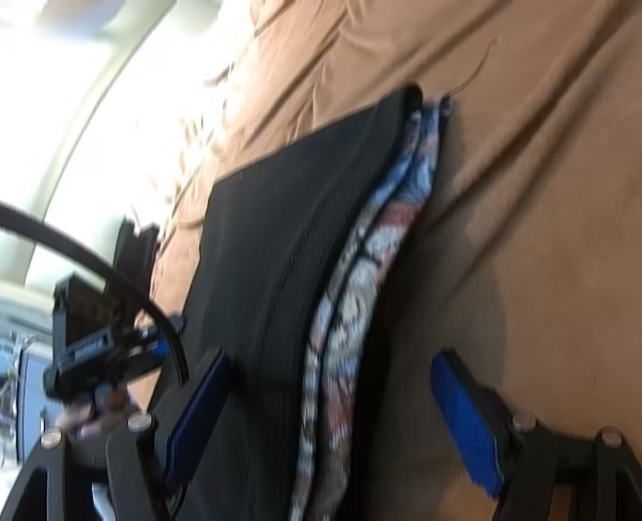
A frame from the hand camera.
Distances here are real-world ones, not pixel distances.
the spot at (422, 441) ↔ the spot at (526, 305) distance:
6.0 cm
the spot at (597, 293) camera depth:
7.2 cm
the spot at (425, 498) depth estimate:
9.4 cm
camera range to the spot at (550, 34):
10.2 cm
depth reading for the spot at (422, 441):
10.6 cm
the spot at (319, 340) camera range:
10.3 cm
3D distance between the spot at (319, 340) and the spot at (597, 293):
8.5 cm
